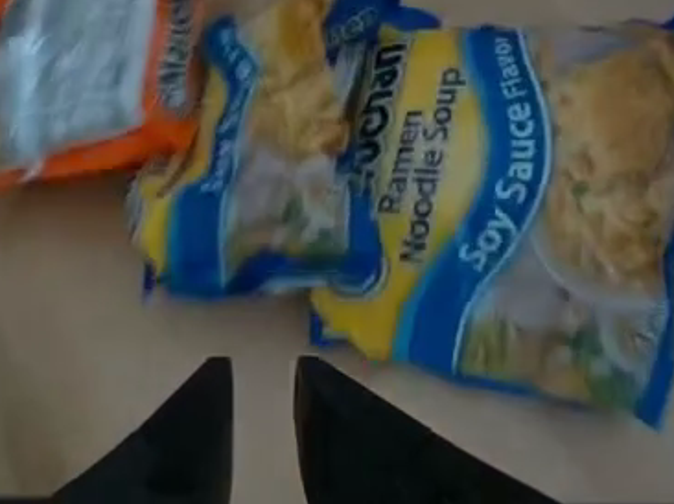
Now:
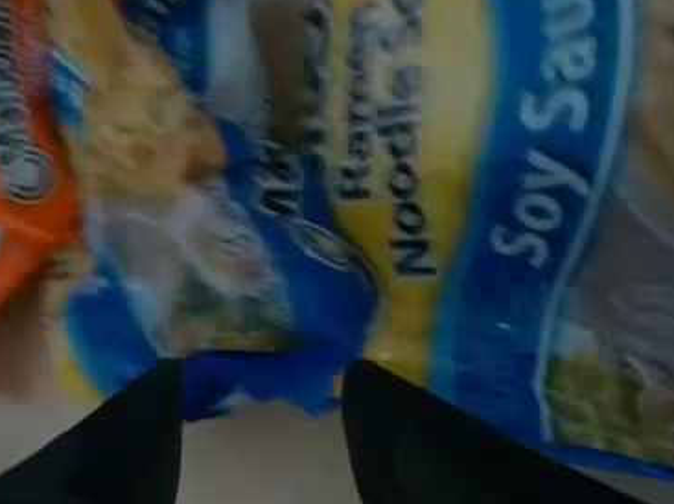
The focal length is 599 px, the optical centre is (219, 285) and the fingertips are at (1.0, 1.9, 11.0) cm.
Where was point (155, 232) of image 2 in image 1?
[275, 169]
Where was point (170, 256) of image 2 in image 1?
[279, 186]
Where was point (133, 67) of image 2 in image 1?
[319, 75]
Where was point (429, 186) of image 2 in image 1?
[437, 215]
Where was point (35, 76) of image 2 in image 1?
[199, 37]
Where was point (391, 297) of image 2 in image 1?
[391, 272]
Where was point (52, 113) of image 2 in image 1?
[207, 65]
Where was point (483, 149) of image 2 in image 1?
[472, 202]
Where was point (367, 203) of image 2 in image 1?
[396, 216]
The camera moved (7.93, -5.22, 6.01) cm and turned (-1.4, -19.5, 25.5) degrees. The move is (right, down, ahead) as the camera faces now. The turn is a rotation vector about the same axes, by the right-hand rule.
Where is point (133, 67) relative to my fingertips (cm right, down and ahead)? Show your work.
Same point in image 1: (319, 75)
Lens distortion: small
With the camera's turn undone = (319, 75) rotated by (1.4, 19.5, -25.5) degrees = (424, -35)
Shift in x = 424 − 133 = 291 px
Pixels from centre = 424 − 219 = 205 px
Depth = (focal length × move right − pixels from centre × move ahead) ÷ shift = (599 × 7.93 − 205 × 6.01) ÷ 291 = (4750.07 − 1232.05) ÷ 291 = 3518.02 ÷ 291 = 12.1 cm
Right of the camera = (x − centre x) × depth ÷ focal length = (133 − 219) × 12.1 ÷ 599 = -1.7 cm
Down from the camera = (y − centre y) × depth ÷ focal length = (67 − 285) × 12.1 ÷ 599 = -4.4 cm
Offset = (right, down, depth) − fingertips = (-1.7, -4.4, 12.1) − (1.0, 1.9, 11.0) = (-2.7, -6.3, 1.1) cm
Would the fingertips close on that exact spot? no
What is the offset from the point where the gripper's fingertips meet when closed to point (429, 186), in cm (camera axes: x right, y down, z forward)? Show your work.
Same point in image 1: (437, 215)
Lens distortion: small
With the camera's turn undone = (437, 215) rotated by (1.4, 19.5, -25.5) degrees = (635, 29)
Shift in x = 635 − 429 = 206 px
Pixels from centre = 635 − 219 = 416 px
Depth = (focal length × move right − pixels from centre × move ahead) ÷ shift = (599 × 7.93 − 416 × 6.01) ÷ 206 = (4750.07 − 2500.16) ÷ 206 = 2249.91 ÷ 206 = 10.9 cm
Right of the camera = (x − centre x) × depth ÷ focal length = (429 − 219) × 10.9 ÷ 599 = 3.8 cm
Down from the camera = (y − centre y) × depth ÷ focal length = (186 − 285) × 10.9 ÷ 599 = -1.8 cm
Offset = (right, down, depth) − fingertips = (3.8, -1.8, 10.9) − (1.0, 1.9, 11.0) = (2.8, -3.7, -0.1) cm
Would the fingertips close on that exact spot? no
